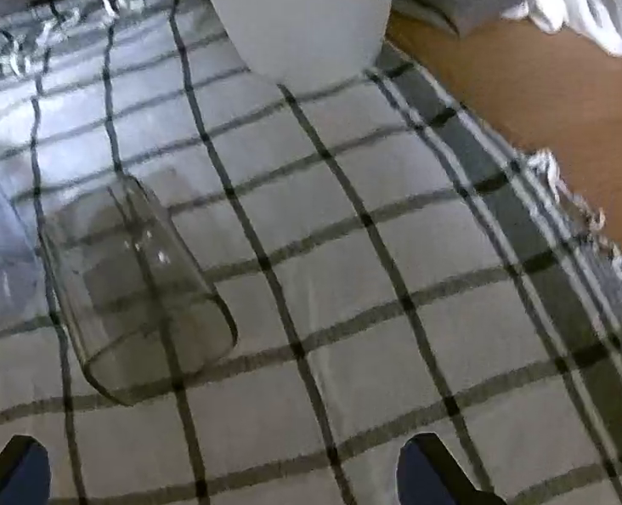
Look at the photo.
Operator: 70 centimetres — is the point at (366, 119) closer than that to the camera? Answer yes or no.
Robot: Yes
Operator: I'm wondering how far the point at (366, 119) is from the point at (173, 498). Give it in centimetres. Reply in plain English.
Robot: Straight-line distance, the point at (173, 498) to the point at (366, 119): 24.4 centimetres.
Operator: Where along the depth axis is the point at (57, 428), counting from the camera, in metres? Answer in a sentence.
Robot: From the viewpoint of this photo, the point at (57, 428) is 0.228 metres away.
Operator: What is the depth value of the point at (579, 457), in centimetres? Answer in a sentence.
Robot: From where the picture was taken, the point at (579, 457) is about 20.3 centimetres away.
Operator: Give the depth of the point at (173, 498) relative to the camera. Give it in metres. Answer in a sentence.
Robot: The camera sees the point at (173, 498) at a depth of 0.208 metres.
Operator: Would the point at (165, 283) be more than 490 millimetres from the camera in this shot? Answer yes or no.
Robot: No
